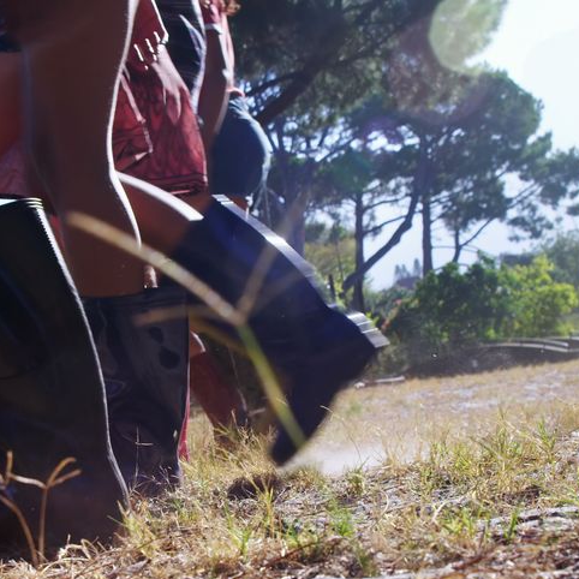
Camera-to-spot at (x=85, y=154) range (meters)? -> 1.50 m.
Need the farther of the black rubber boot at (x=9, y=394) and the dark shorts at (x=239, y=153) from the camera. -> The dark shorts.
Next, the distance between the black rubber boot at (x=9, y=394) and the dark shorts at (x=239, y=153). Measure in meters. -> 0.88 m.
